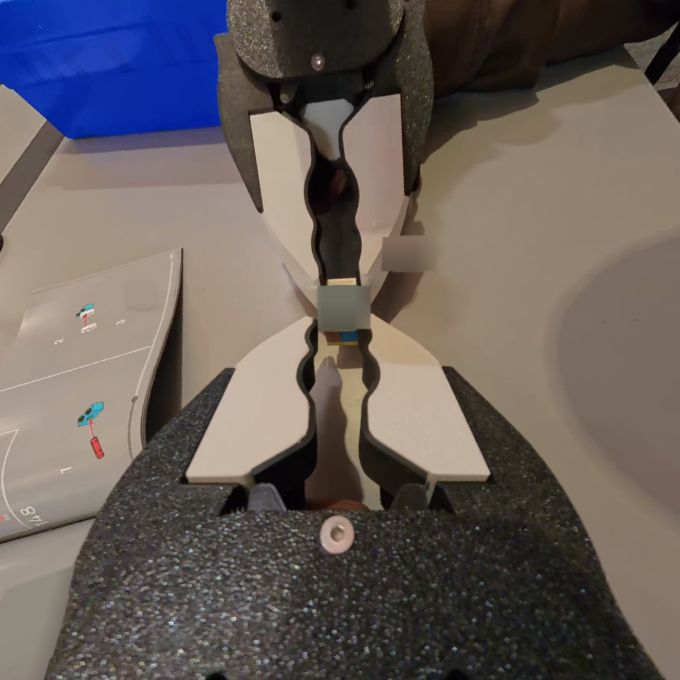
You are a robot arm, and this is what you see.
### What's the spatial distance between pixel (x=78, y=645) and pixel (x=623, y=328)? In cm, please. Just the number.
22.3

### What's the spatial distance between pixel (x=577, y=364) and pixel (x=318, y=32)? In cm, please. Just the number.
19.4

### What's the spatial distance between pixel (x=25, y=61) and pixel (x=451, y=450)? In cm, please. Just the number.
44.2

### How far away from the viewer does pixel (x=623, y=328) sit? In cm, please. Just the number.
15.2

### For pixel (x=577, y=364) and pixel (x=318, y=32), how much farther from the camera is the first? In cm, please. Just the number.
3.2

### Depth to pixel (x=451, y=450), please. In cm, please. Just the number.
6.8

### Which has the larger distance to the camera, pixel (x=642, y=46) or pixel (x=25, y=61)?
pixel (x=642, y=46)

